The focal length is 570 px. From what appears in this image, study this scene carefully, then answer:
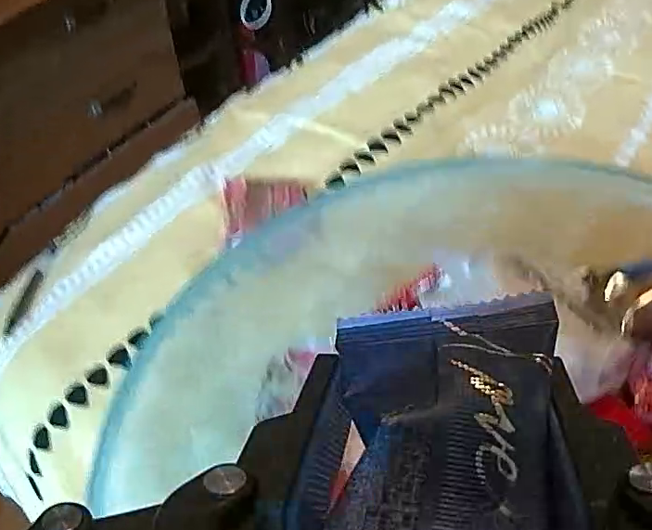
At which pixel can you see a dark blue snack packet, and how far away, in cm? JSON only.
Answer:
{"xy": [439, 491], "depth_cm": 8.6}

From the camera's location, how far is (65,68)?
0.920 m

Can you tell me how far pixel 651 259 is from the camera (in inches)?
9.91

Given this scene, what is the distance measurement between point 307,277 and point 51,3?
875mm

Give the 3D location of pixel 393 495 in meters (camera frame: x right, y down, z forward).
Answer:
(0.010, 0.038, 0.087)

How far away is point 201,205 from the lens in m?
0.439

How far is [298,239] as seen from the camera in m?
0.253

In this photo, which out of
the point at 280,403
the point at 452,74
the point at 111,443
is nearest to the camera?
the point at 111,443

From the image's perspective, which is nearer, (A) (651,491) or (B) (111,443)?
(A) (651,491)

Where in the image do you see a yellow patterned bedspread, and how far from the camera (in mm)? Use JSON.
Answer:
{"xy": [633, 45], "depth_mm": 588}

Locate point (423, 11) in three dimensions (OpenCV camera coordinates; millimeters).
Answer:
(111, -310, 644)

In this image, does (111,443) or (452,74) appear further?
(452,74)

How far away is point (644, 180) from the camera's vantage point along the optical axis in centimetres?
26.5

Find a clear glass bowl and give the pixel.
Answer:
[355,203]

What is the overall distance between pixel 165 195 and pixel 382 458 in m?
0.397

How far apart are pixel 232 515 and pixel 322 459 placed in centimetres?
2.2

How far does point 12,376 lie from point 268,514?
34.3 centimetres

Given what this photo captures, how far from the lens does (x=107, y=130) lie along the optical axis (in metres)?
1.059

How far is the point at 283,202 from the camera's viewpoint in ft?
1.419

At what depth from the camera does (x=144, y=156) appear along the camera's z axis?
1.149 metres
